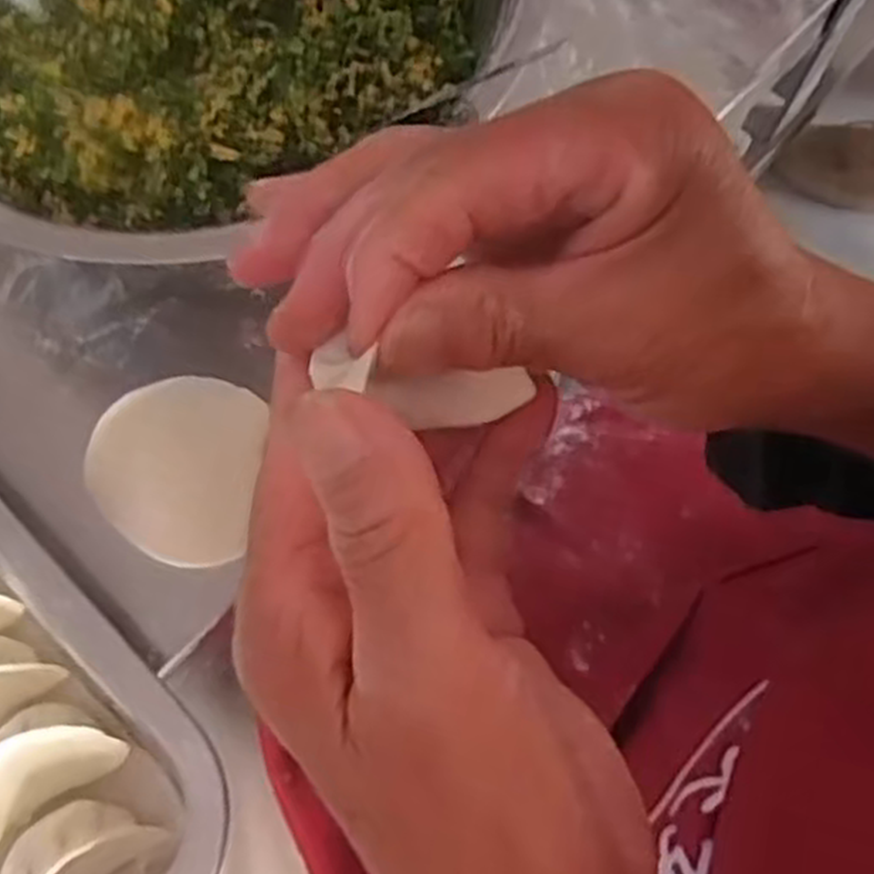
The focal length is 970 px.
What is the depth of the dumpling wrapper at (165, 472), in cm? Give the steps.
Edge pixels: (179, 376), (179, 569)
Physical size ≈ 7.6 cm
Size in pixels = 569 - 376 = 193 px
Distance from the camera = focal length · physical size / size in pixels = 970 · 7.6 / 193 = 38.2 cm
